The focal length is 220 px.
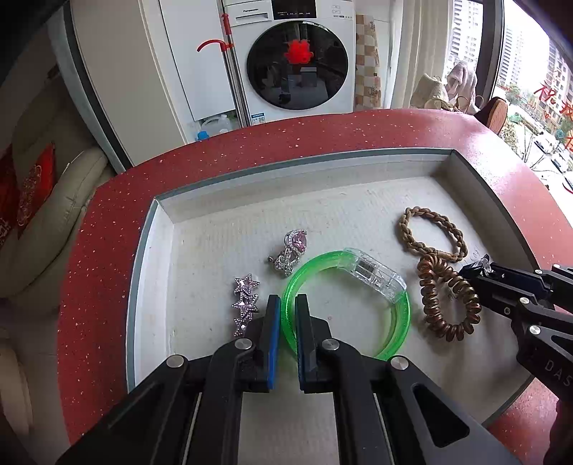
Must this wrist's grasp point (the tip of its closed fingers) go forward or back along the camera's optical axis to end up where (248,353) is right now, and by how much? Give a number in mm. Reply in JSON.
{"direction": "back", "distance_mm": 57}

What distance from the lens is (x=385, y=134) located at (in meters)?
0.242

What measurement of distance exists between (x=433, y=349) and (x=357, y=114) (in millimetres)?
314

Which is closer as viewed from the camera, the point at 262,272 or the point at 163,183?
the point at 262,272

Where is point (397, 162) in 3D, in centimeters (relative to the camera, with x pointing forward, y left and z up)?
(17.2, -9.8, 7.4)

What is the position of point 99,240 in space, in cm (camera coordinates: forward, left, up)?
(19.1, 22.4, 0.4)

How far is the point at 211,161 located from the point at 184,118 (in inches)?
30.46

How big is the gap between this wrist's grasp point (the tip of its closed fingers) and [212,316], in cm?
5.1

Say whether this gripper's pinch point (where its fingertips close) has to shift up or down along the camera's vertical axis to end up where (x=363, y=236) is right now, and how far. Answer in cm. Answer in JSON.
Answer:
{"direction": "up", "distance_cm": 4.1}

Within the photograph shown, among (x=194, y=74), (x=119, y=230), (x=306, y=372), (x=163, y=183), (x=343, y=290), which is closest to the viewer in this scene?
(x=306, y=372)

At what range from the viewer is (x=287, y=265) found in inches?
5.45

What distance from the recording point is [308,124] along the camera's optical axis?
0.264 meters

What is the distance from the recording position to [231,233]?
16.9cm

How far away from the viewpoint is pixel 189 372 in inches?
2.57

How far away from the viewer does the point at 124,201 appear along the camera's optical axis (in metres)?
0.222

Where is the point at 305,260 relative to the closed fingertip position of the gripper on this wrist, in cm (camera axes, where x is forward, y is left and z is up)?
(1.8, -1.2, 2.4)

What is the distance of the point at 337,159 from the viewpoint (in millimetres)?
164

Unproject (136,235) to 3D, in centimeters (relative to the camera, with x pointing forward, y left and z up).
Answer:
(18.5, 15.4, 0.9)

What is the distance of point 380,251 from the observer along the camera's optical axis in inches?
5.78

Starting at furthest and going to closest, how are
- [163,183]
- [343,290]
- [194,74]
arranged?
[194,74] → [163,183] → [343,290]

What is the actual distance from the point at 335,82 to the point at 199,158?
1025 mm

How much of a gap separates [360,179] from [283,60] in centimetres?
96.8

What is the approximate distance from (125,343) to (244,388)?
82mm

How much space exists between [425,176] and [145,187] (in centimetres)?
32.3

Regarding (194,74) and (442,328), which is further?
(194,74)

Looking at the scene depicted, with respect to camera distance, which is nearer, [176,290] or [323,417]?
[323,417]

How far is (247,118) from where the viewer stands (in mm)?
877
